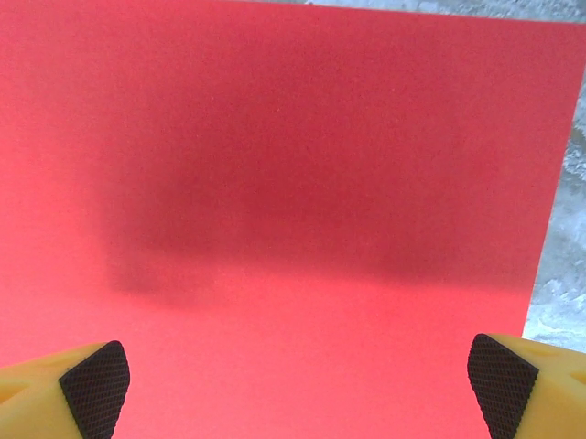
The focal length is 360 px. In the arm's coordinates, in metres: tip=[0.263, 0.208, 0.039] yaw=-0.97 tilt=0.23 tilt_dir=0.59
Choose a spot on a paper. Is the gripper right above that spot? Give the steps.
Paper: pixel (293, 183)
Where the gripper would land: (297, 307)
Offset right in the picture ≈ -0.001 m
Offset up in the picture ≈ 0.042 m
Picture right, in the arm's axes = (cos(yaw), sin(yaw)) = (cos(-0.97), sin(-0.97)) = (0.565, -0.825)
Picture up, in the arm's axes = (-sin(yaw), cos(yaw)) = (0.825, 0.565)
Move = offset right × picture right + offset up × picture up = -0.001 × (0.565, -0.825) + 0.042 × (0.825, 0.565) = (0.034, 0.025) m
Goal = tip + move = (0.263, 0.208) + (0.034, 0.025) = (0.297, 0.233) m
Length of the move = √(0.034² + 0.025²) = 0.042 m
Lined up (within 0.02 m)? 0.042 ≥ 0.02, so no
